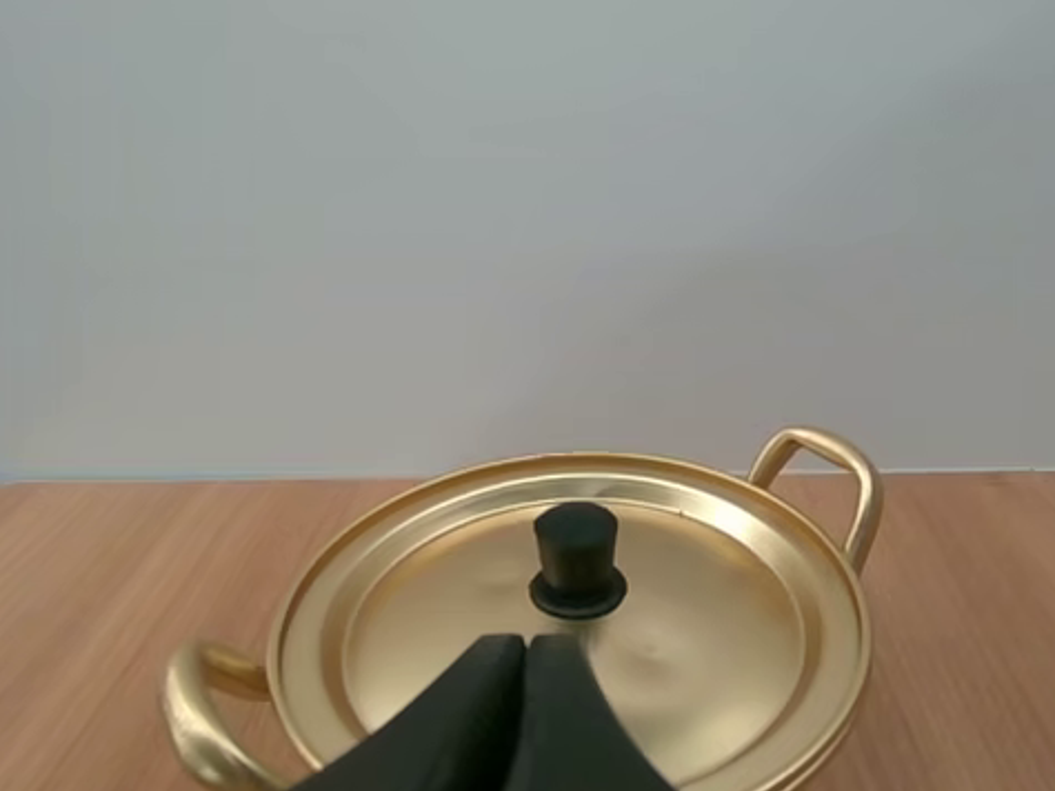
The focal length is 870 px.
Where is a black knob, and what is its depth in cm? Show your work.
Pixel: (576, 585)
Endpoints: (578, 503), (578, 618)
Span in pixels = 618 - 503 = 115 px
Real span ~ 3.2 cm
Distance = focal length * real span / span in pixels = 870 * 3.2 / 115 = 24.2 cm
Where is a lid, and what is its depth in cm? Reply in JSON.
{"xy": [714, 609], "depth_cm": 24.5}
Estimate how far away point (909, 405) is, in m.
0.432
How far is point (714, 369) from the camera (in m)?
0.421
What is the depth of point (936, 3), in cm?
34.0
